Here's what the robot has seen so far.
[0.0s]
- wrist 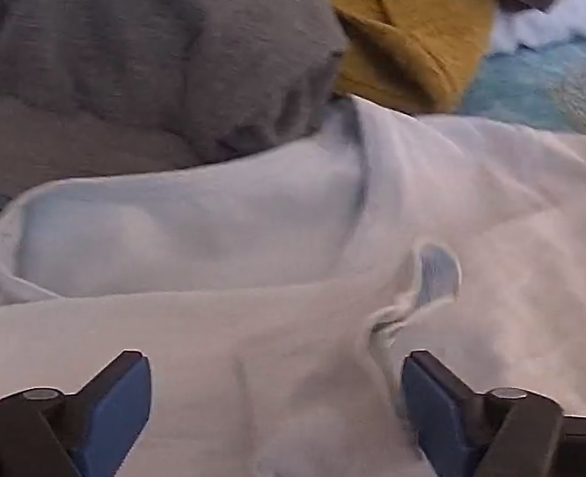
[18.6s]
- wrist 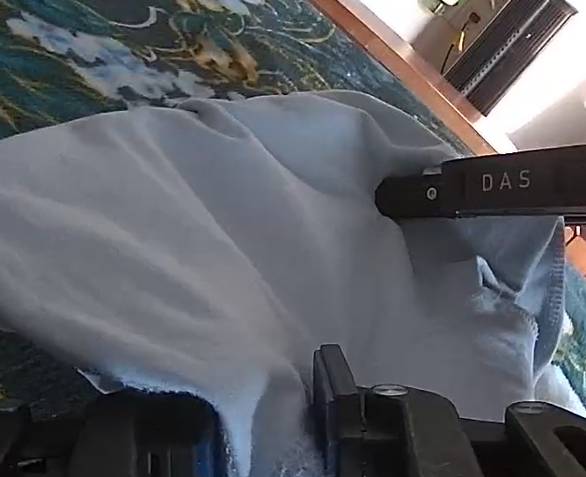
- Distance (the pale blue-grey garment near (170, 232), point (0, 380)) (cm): 5.5
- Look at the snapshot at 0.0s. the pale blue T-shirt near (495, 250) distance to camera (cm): 24.0
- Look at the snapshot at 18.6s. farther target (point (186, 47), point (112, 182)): point (186, 47)
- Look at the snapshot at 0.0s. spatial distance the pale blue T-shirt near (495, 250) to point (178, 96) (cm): 13.6
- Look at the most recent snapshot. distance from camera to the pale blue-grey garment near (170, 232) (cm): 15.7
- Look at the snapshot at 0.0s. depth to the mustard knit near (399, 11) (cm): 34.0
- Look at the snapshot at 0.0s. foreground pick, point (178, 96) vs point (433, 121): point (178, 96)
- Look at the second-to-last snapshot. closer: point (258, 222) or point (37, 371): point (37, 371)
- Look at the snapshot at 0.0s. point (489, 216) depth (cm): 27.0
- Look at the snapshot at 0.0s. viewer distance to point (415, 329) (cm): 19.1
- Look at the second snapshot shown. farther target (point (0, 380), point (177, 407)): point (0, 380)
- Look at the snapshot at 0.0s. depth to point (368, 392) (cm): 17.7
